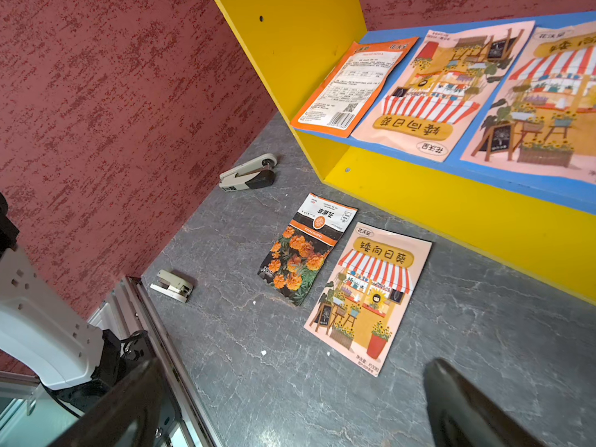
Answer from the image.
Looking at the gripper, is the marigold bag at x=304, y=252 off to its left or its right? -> Right.
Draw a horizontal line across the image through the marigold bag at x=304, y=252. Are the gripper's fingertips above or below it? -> Below.
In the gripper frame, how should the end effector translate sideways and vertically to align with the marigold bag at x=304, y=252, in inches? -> Right 1.0 in and down 6.5 in.
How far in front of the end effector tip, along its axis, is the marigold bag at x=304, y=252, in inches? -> 13.0 in.
